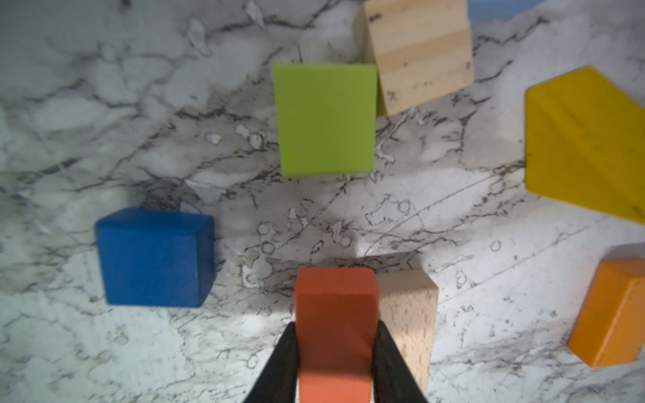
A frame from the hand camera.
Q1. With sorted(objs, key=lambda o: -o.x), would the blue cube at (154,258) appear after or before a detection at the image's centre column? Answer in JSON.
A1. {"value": "after"}

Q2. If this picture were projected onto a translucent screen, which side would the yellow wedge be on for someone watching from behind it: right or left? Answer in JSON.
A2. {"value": "left"}

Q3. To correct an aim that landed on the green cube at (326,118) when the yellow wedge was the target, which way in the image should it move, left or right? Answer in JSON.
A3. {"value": "right"}

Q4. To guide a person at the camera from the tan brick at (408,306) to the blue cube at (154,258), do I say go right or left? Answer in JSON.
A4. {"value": "left"}

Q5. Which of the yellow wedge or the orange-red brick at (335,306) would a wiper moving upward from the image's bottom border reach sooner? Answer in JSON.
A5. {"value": "the orange-red brick"}

